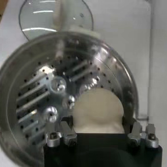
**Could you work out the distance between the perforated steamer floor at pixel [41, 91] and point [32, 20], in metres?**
Roughly 0.35 metres.

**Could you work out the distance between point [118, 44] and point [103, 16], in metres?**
Roughly 0.14 metres.

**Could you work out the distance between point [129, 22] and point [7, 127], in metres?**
Roughly 0.61 metres.

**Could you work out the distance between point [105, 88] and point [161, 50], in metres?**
Roughly 0.32 metres.

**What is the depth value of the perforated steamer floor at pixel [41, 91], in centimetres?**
I'd say 37 centimetres.

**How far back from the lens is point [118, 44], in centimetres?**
61 centimetres, roughly.

